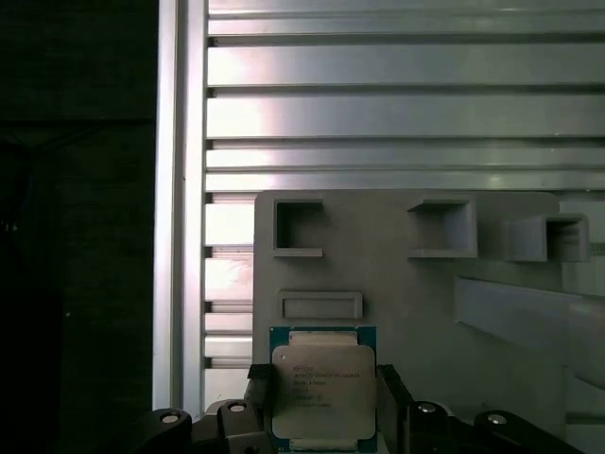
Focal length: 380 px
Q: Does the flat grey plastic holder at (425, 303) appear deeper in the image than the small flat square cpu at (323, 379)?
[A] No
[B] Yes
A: B
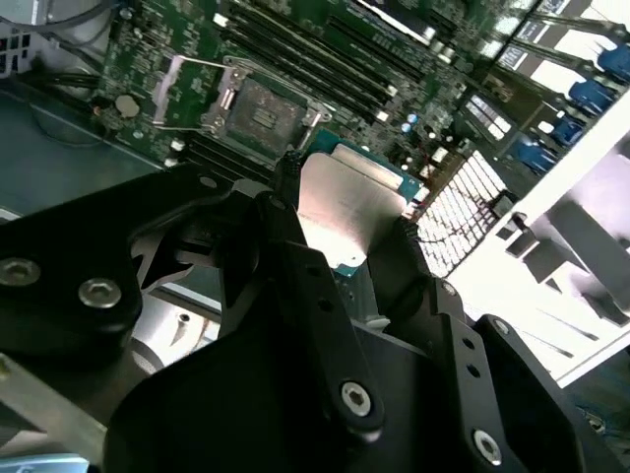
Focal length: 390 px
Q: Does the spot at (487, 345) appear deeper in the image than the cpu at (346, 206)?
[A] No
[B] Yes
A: A
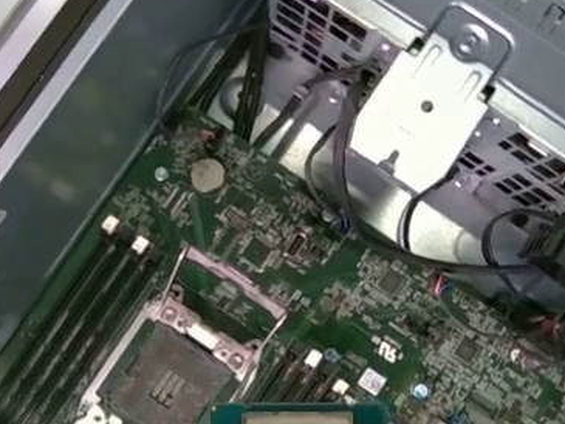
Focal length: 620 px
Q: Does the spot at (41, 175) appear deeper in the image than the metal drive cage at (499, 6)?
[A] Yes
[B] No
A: B
